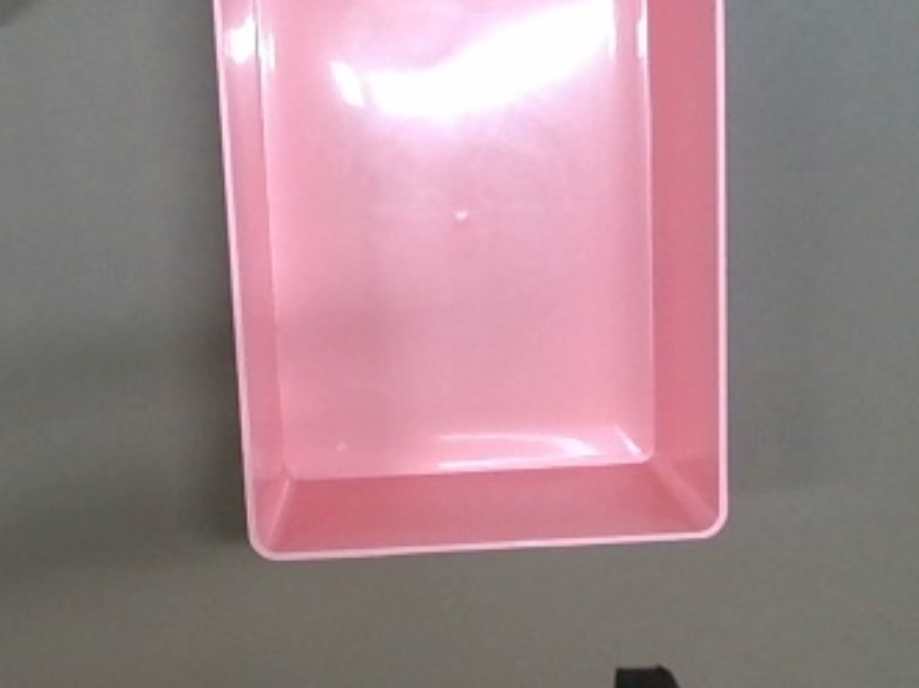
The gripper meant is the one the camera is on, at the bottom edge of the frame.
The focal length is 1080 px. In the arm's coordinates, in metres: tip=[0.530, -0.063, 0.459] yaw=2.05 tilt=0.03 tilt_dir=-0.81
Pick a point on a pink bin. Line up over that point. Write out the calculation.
Pink bin: at (242, 231)
Going straight down, the gripper lands at: (363, 299)
Error right in the picture ≈ -0.059 m
Error up in the picture ≈ 0.045 m
Picture right, in the arm's axes = (cos(yaw), sin(yaw)) = (cos(2.05), sin(2.05)) = (-0.461, 0.887)
Picture up, in the arm's axes = (-sin(yaw), cos(yaw)) = (-0.887, -0.461)
Move = error right × picture right + error up × picture up = -0.059 × (-0.461, 0.887) + 0.045 × (-0.887, -0.461) = (-0.013, -0.073) m
Target = tip + move = (0.530, -0.063) + (-0.013, -0.073) = (0.517, -0.136) m
Distance to move = √((-0.013)² + (-0.073)²) = 0.074 m
Lined up before moving (within 0.02 m)? 0.074 ≥ 0.02, so no
